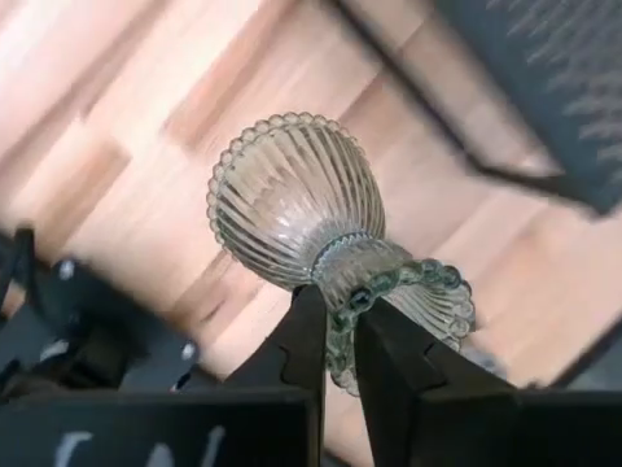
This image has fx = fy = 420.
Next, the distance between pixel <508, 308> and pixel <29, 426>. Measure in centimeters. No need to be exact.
The distance is about 41 cm.
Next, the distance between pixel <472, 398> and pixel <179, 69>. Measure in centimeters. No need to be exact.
The distance is about 30 cm.
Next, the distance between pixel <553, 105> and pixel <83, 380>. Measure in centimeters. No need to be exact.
The distance is about 30 cm.
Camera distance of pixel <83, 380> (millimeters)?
That's 252 mm.
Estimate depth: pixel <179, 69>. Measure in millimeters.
I'd say 290 mm.
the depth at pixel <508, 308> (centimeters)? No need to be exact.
Roughly 38 cm from the viewpoint.
